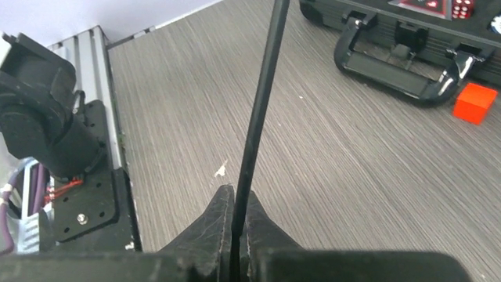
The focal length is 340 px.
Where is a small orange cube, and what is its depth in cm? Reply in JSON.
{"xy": [476, 97], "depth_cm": 31.0}
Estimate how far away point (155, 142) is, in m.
0.406
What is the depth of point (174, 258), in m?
0.036
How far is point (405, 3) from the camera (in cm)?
36.9
